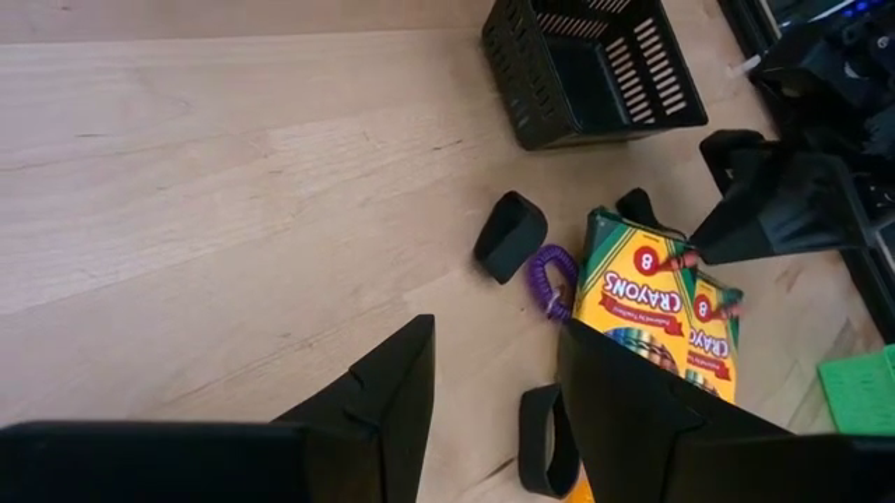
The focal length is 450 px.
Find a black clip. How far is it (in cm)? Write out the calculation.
Location: (511, 235)
Edges: (487, 221), (532, 255)
Apparent size = √((532 − 487)² + (255 − 221)²) = 56 px
Real size ≈ 3.4 cm
Distance from the camera = focal length × real size ÷ apparent size = 450 × 3.4 ÷ 56 = 27.3 cm
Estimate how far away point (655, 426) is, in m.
0.064
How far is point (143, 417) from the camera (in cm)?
15.5
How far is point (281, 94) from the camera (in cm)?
21.7
